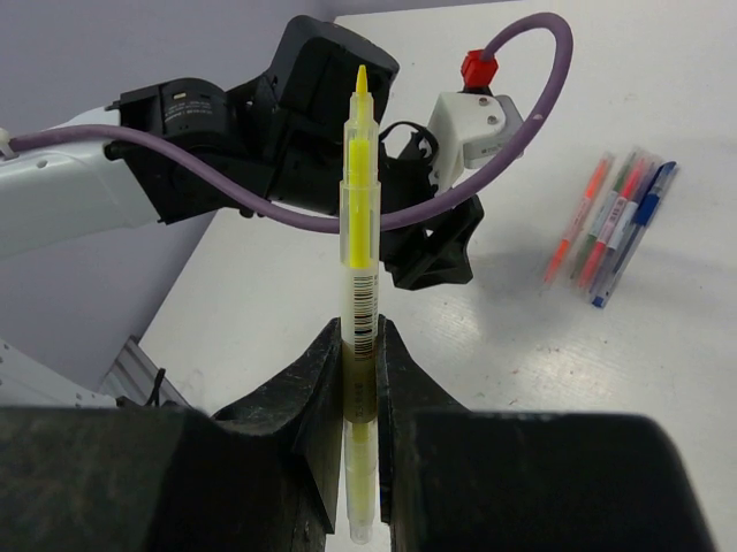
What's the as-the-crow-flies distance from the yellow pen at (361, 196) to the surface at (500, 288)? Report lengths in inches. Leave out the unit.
14.4
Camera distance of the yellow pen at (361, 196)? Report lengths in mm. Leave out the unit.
112
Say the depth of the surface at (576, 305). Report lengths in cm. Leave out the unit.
40.7
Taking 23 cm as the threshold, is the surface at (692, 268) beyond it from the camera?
Yes.
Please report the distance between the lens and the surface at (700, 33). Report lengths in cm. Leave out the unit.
44.4
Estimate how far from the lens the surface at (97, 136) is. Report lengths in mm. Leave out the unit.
249
